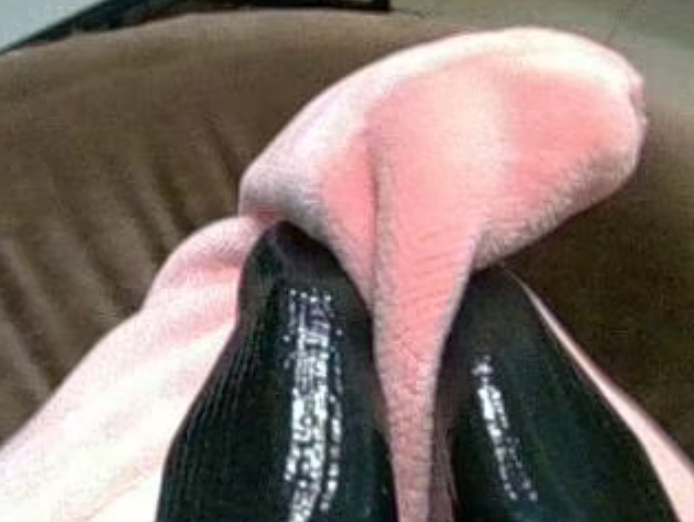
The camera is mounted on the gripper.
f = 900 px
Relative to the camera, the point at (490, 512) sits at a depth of 63 millimeters.
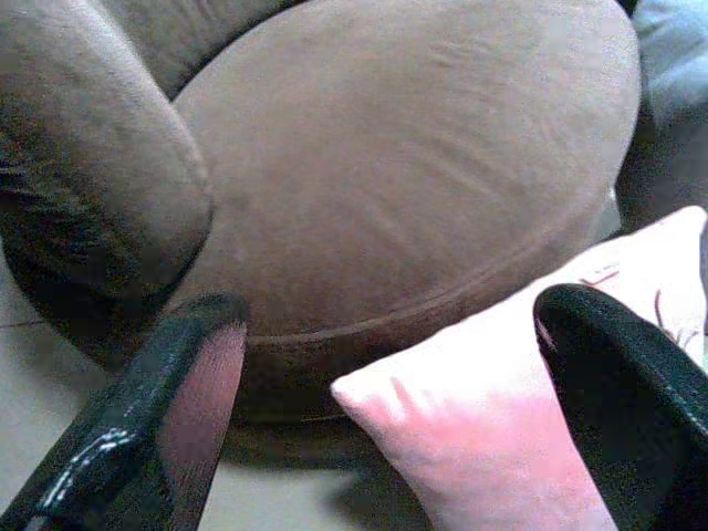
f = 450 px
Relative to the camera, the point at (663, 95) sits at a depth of 455 millimeters.
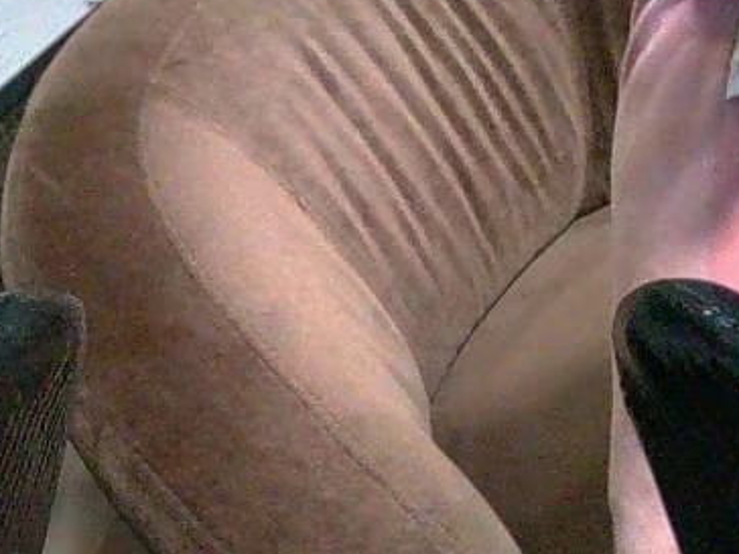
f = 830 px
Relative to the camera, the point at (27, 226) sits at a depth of 450 millimeters.
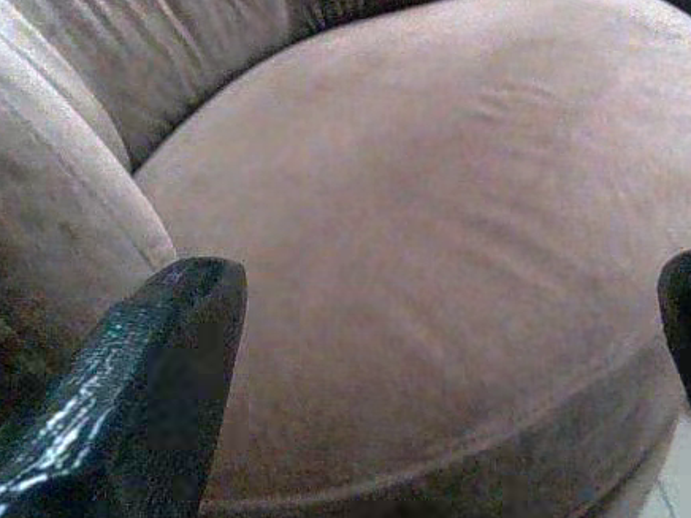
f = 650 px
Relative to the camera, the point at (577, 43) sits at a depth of 543 millimeters.
